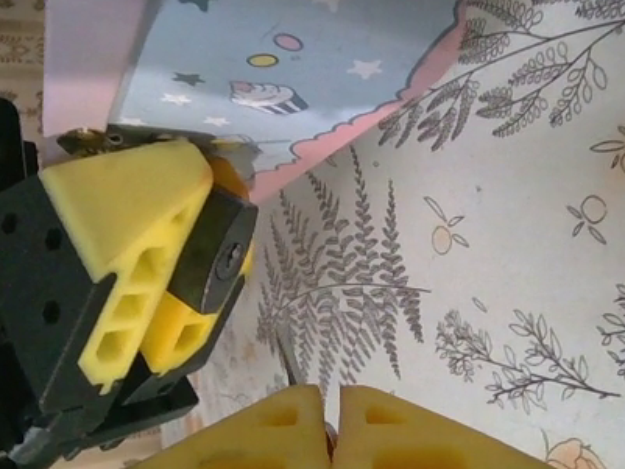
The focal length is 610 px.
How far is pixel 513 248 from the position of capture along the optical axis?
0.462 ft

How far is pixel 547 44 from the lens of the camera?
0.412ft

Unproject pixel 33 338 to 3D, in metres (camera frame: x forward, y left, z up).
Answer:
(0.148, 0.067, -0.025)

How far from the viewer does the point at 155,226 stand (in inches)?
5.76

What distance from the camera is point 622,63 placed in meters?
0.110

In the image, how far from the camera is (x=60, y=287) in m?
0.146

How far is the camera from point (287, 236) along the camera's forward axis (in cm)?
27.3

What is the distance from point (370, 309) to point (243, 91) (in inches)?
3.88

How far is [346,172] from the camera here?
21.5 cm

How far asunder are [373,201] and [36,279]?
0.103 metres

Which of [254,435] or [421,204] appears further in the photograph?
[421,204]

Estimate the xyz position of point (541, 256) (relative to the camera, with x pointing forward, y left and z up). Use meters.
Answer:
(0.133, -0.050, -0.005)

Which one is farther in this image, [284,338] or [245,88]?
[284,338]

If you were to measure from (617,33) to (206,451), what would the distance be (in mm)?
101

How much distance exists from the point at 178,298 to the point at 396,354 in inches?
2.82

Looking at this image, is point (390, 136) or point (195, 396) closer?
point (390, 136)

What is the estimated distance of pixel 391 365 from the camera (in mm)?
196
